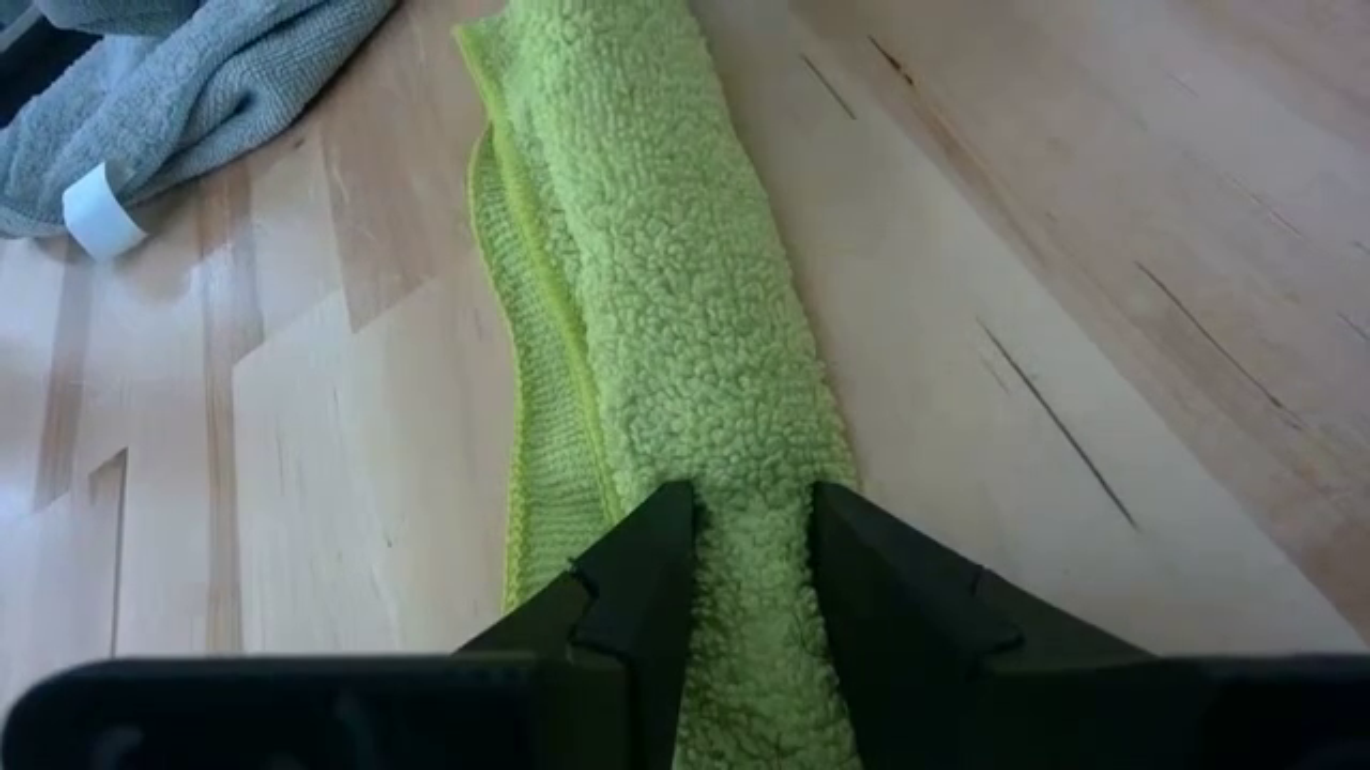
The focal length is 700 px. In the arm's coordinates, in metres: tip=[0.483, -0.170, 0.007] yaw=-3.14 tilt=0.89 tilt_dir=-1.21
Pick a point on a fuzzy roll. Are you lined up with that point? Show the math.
Fuzzy roll: pixel (686, 321)
Spot straight below the gripper: (755, 512)
Gap right in the picture ≈ -0.003 m
Gap up in the picture ≈ 0.024 m
Picture right, in the arm's axes = (cos(yaw), sin(yaw)) = (cos(-3.14), sin(-3.14)) = (-1.000, -0.002)
Picture up, in the arm's axes = (-sin(yaw), cos(yaw)) = (0.002, -1.000)
Move = gap right · picture right + gap up · picture up = -0.003 · (-1.000, -0.002) + 0.024 · (0.002, -1.000) = (0.003, -0.024) m
New position = tip + move = (0.483, -0.170) + (0.003, -0.024) = (0.486, -0.194) m
Distance to move = √(0.003² + (-0.024)²) = 0.024 m
Lined up (within 0.02 m)? 0.024 ≥ 0.02, so no
